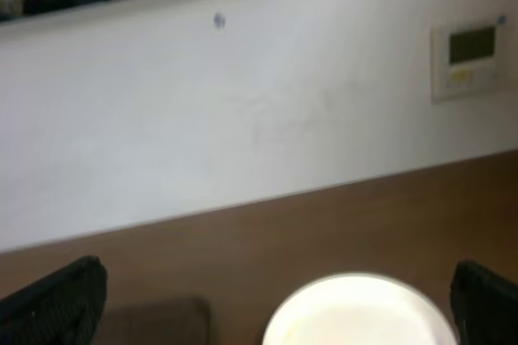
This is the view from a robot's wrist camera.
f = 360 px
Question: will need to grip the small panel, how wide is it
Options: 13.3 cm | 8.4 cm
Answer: 13.3 cm

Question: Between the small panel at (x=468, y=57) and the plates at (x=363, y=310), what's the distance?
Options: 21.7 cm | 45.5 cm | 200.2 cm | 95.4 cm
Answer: 45.5 cm

